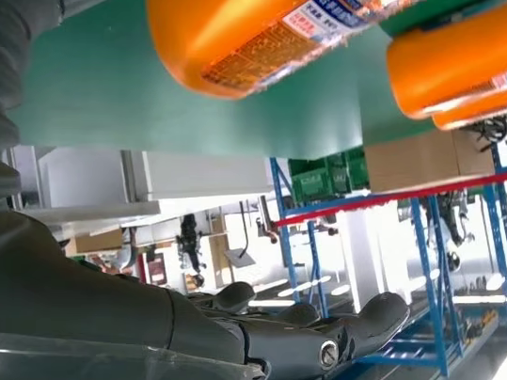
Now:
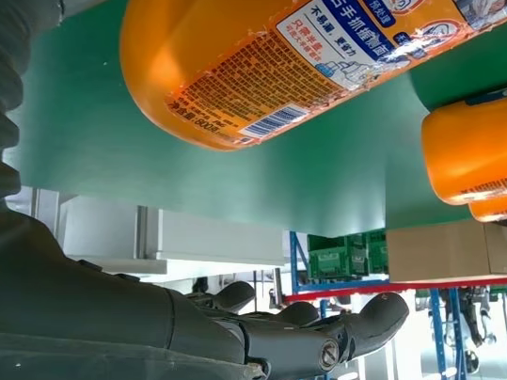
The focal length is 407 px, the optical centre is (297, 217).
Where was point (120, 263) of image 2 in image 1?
[112, 210]
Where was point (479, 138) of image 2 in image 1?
[434, 60]
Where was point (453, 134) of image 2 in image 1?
[413, 58]
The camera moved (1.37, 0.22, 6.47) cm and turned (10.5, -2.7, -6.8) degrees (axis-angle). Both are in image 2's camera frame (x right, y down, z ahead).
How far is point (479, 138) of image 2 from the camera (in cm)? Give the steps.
In image 1: (434, 60)
Lens distortion: small
Without the rotation = (434, 60) rotated by (-10.5, 2.7, 6.8) degrees = (461, 156)
Disparity in x = 461 − 479 = -18 px
Pixels from centre = 461 − 297 = 164 px
Depth = (focal length × move right − pixels from centre × move ahead) ÷ disparity = (407 × 1.37 − 164 × 6.47) ÷ (-18) = (557.59 − 1061.08) ÷ (-18) = -503.49 ÷ (-18) = 28.0 cm
